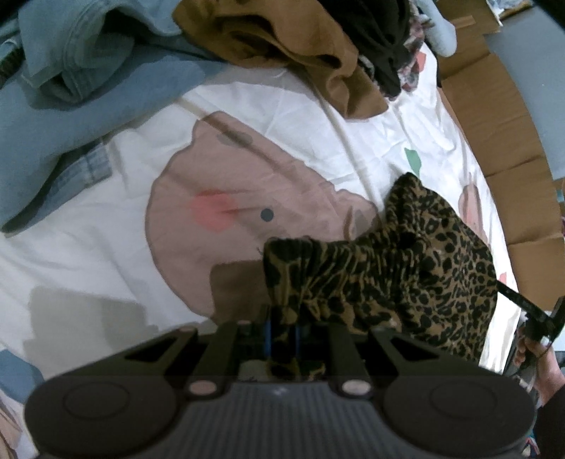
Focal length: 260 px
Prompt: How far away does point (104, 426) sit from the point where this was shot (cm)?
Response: 3.9 centimetres.

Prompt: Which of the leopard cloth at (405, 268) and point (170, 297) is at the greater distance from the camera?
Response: The leopard cloth at (405, 268) lies farther out.

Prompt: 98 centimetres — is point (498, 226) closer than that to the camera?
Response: Yep.

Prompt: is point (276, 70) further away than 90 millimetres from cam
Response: Yep.

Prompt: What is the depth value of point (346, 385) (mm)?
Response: Depth: 61 millimetres.

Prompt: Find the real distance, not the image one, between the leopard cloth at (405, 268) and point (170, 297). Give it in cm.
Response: It's about 21.5 centimetres.

